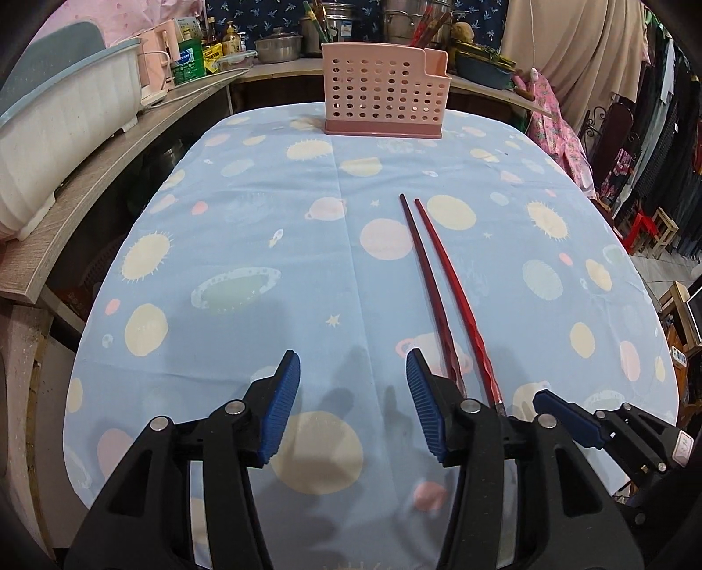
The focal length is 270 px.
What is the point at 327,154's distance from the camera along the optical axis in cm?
31.8

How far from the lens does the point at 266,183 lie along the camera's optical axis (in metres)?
0.28

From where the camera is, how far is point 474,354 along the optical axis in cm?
17.1

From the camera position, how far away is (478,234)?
0.24m

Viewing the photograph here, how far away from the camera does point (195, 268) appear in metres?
0.21

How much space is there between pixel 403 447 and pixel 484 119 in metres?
0.63

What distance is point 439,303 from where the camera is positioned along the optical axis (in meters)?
0.19

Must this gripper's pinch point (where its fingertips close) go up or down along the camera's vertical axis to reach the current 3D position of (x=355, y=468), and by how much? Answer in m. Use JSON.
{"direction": "down", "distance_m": 0.071}

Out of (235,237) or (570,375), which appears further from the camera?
(235,237)

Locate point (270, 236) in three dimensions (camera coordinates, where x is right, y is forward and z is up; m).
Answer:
(-0.073, 0.231, 0.043)

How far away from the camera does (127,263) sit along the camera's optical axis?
0.21m

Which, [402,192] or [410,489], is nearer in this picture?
[410,489]

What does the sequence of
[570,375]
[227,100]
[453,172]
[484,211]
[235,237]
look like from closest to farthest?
[570,375] → [235,237] → [484,211] → [453,172] → [227,100]

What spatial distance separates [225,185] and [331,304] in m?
0.21

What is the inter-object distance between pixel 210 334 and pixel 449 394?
0.538 feet

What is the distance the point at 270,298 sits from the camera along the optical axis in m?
0.19

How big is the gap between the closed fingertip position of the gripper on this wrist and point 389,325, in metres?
0.06

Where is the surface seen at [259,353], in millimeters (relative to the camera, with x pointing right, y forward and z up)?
(-61, 169, -46)

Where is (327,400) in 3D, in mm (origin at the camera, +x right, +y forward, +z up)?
(-14, 153, -70)

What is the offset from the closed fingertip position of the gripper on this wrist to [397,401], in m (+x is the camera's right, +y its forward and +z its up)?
(0.028, 0.023, -0.037)

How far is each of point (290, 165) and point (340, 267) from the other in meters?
0.17

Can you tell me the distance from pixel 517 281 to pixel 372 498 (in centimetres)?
20.5

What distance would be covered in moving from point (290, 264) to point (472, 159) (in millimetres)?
303

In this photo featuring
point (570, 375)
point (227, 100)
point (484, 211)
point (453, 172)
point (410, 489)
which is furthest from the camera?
point (227, 100)

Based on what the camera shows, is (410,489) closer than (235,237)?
Yes

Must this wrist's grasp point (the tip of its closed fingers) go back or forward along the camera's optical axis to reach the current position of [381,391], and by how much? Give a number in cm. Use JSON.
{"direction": "forward", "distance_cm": 2.6}

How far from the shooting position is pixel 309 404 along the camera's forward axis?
15.1 cm
